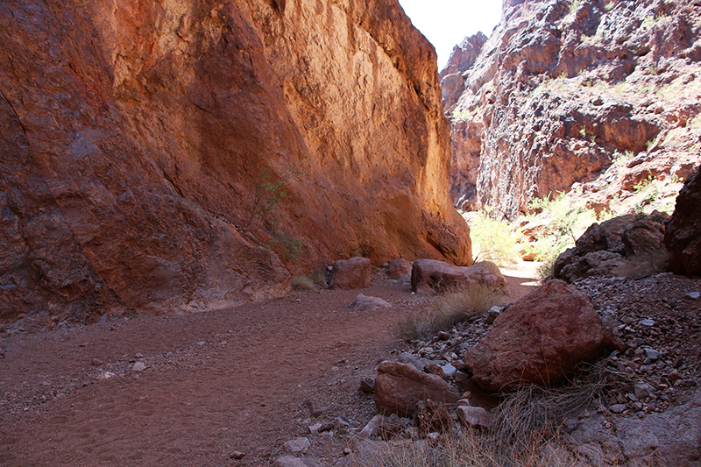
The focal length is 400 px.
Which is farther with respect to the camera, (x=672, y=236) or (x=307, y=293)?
(x=307, y=293)

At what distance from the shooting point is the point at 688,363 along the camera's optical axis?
2.32m

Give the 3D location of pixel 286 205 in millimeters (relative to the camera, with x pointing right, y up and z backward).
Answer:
(-1462, 637, -9031)

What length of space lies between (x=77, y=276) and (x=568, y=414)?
567cm

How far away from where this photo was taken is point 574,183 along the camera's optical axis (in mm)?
25953

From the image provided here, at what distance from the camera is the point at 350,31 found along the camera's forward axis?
37.6ft

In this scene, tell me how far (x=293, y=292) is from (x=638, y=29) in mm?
30354

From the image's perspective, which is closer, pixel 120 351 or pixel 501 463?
pixel 501 463

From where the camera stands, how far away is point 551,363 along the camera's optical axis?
8.41 feet

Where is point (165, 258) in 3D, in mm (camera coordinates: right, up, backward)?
(-2783, -382, -5973)

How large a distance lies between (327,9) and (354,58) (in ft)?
4.82

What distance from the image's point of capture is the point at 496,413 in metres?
2.47

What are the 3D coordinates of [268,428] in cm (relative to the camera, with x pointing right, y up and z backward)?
(-56, -133, -273)

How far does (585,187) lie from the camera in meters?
25.1

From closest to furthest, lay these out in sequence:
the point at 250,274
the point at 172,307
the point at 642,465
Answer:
the point at 642,465, the point at 172,307, the point at 250,274

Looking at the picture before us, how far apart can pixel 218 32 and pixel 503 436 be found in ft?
28.5

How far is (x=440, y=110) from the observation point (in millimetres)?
14484

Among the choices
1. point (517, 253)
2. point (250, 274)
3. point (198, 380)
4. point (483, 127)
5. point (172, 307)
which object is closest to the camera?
point (198, 380)

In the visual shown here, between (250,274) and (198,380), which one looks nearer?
(198,380)

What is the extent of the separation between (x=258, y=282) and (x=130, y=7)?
208 inches

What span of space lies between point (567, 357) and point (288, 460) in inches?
72.2

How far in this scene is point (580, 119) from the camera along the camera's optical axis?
2594cm

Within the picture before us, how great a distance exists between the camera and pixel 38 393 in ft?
10.5
